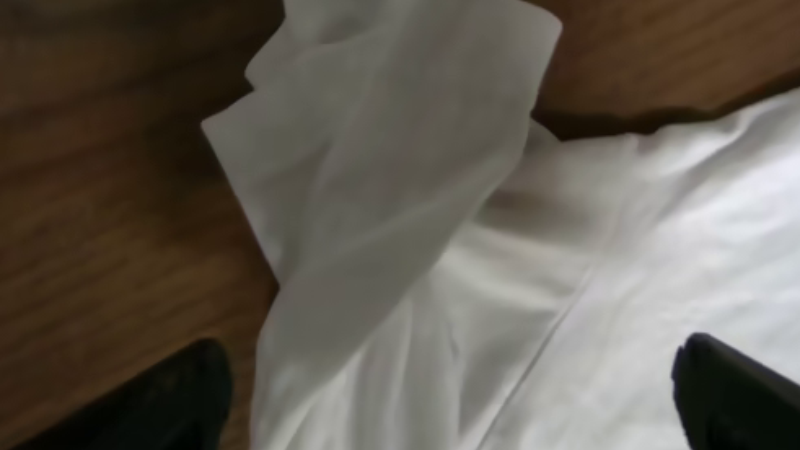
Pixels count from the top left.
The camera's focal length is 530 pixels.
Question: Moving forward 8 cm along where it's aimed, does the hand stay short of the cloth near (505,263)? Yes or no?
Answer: no

